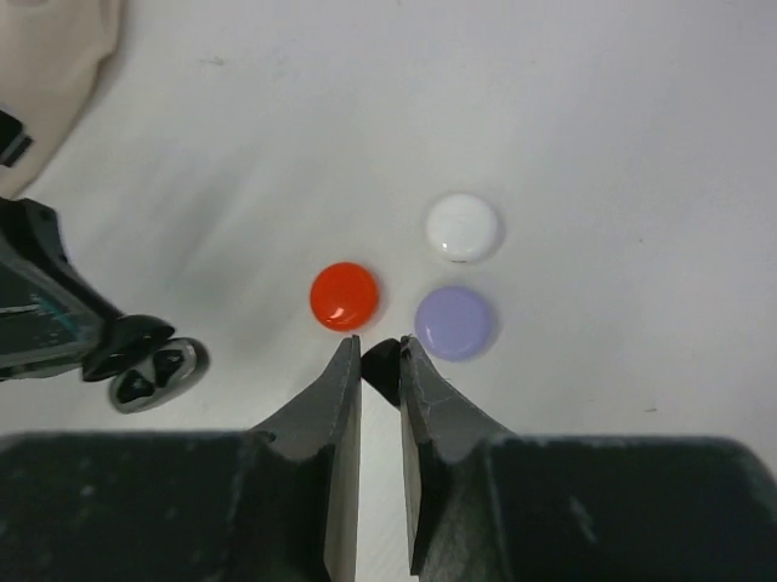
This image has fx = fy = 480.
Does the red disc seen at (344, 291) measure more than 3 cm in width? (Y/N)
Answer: Y.
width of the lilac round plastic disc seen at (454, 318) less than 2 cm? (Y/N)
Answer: N.
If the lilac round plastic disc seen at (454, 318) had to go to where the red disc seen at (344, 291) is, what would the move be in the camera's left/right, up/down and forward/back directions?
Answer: Left 7.2 cm, then up 1.7 cm, then forward 2.2 cm.
